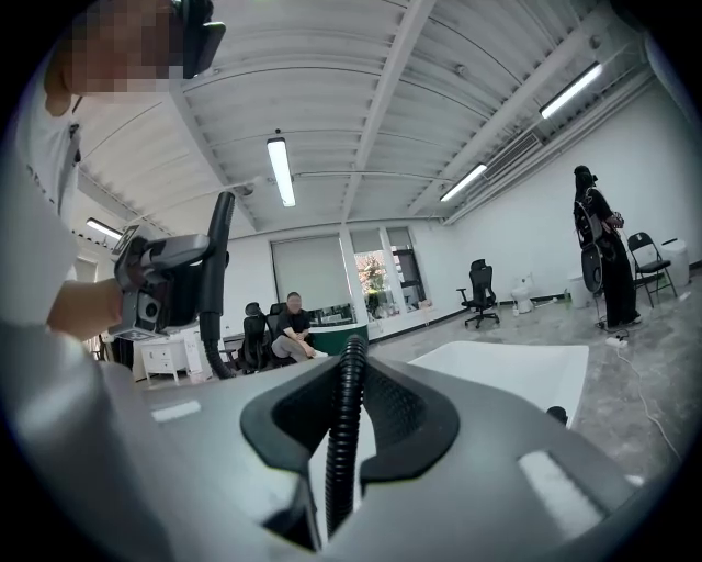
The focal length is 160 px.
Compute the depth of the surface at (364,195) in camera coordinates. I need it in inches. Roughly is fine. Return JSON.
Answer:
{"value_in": 121}
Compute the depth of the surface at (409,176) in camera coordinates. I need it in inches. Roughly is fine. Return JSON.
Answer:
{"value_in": 93}
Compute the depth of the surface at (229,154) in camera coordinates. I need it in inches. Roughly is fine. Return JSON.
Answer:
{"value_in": 55}
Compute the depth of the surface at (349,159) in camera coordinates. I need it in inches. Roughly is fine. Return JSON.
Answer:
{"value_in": 83}
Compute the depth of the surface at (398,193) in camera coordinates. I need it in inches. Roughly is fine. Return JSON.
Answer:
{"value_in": 127}
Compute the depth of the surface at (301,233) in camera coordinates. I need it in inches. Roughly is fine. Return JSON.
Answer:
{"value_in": 137}
